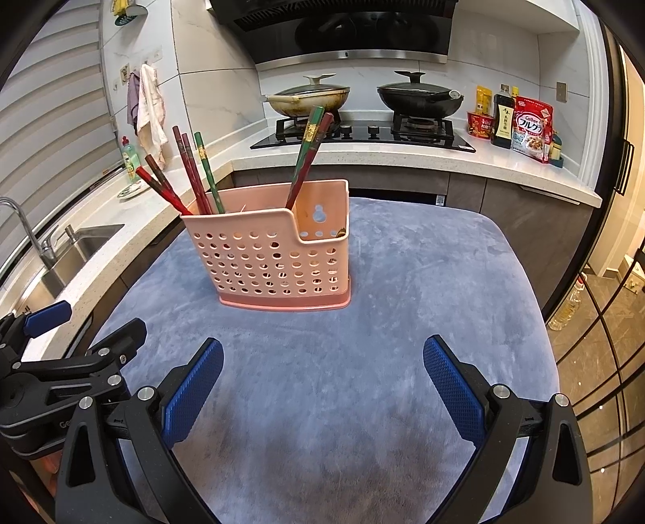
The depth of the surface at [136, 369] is 252 mm.
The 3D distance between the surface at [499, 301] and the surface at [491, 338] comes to 67 mm.
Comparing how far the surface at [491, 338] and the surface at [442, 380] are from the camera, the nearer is the surface at [442, 380].
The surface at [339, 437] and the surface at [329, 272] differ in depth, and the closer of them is the surface at [339, 437].
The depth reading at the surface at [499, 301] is 289 mm.
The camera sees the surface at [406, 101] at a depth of 650 mm.
